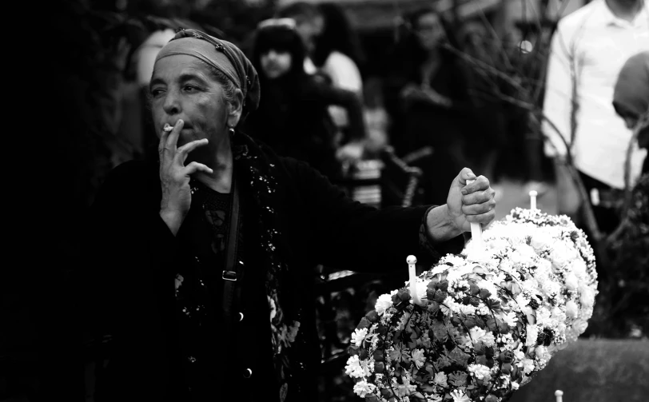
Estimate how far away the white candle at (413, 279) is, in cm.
232.8
